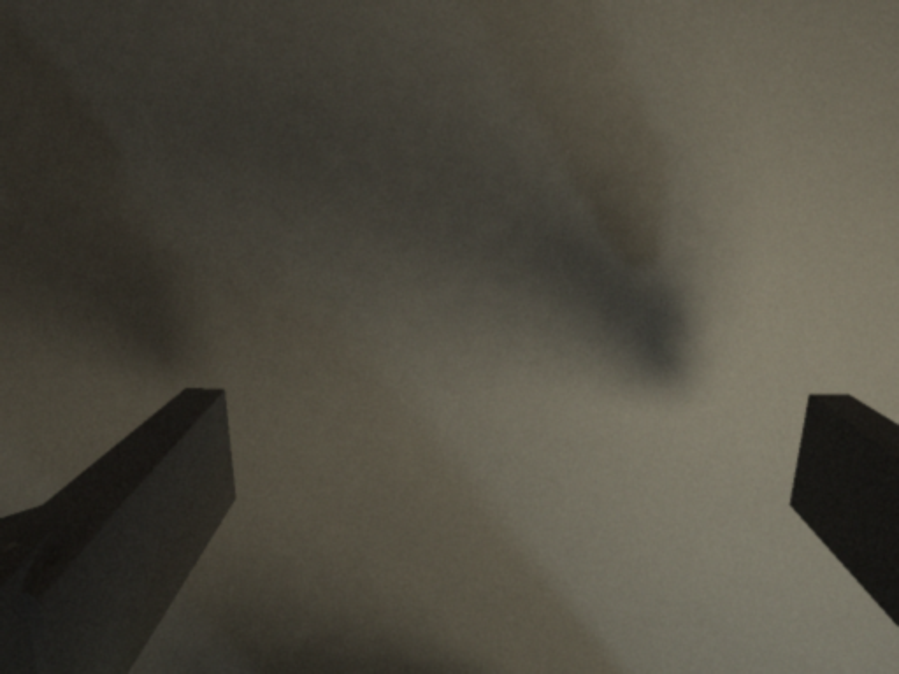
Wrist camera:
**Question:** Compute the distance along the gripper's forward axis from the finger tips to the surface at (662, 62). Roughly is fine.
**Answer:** 3 centimeters

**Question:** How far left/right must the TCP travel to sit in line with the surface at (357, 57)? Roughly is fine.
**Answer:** 3 centimeters to the left

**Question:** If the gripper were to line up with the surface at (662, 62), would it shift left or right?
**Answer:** Right

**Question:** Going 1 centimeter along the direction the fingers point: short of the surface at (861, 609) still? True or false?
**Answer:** True

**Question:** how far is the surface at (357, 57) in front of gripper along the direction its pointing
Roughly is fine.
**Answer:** 3 centimeters

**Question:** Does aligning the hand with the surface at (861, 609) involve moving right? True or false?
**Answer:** True

